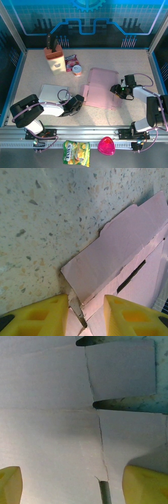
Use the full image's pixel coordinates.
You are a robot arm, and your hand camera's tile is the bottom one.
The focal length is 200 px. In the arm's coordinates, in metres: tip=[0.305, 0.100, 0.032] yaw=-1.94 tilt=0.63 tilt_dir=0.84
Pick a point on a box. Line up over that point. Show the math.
Box: at (8, 380)
Where the gripper would land: (93, 456)
Offset right in the image ≈ -0.064 m
Offset up in the image ≈ 0.038 m
Image right, in the arm's axes = (cos(yaw), sin(yaw)) = (cos(-1.94), sin(-1.94)) = (-0.361, -0.933)
Image up, in the arm's axes = (-sin(yaw), cos(yaw)) = (0.933, -0.361)
Move = offset right × image right + offset up × image up = -0.064 × (-0.361, -0.933) + 0.038 × (0.933, -0.361) = (0.059, 0.046) m
Target = tip + move = (0.305, 0.100) + (0.059, 0.046) = (0.364, 0.146) m
Length of the move = √(0.059² + 0.046²) = 0.075 m
Lined up before the move (within 0.02 m)? 0.075 ≥ 0.02, so no
